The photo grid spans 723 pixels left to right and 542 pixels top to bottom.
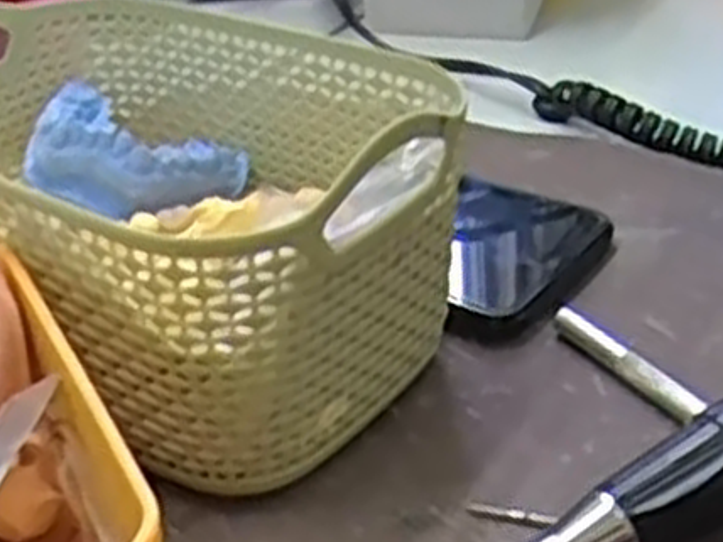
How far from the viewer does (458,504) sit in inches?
12.89

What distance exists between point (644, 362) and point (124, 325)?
0.480 ft

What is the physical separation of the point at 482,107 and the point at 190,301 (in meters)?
0.277

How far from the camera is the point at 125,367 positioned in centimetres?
31.0

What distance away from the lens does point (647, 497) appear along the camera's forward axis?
0.292m

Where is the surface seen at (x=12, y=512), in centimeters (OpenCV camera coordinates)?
(-7.4, 5.1, 27.6)

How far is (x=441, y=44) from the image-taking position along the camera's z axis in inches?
23.30

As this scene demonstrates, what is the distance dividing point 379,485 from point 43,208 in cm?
11.1

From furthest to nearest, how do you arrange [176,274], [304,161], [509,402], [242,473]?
[304,161]
[509,402]
[242,473]
[176,274]

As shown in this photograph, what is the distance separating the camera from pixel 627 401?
359 mm

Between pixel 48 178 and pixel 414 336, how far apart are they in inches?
4.84

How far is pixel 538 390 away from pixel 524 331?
30mm

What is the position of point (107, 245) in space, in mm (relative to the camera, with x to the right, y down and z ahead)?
(-58, -6, 295)

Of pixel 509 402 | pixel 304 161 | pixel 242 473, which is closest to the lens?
pixel 242 473

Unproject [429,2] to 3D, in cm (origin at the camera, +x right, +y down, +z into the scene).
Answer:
(3.1, -12.3, 58.8)

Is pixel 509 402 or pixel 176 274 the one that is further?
pixel 509 402

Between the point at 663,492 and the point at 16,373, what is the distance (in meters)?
0.154

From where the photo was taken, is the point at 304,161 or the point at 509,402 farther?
the point at 304,161

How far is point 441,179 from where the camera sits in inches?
12.96

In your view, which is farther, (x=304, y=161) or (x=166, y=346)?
(x=304, y=161)

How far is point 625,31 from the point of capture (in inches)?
25.96

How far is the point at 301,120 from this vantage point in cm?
39.6

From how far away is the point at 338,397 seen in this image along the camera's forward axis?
326 millimetres
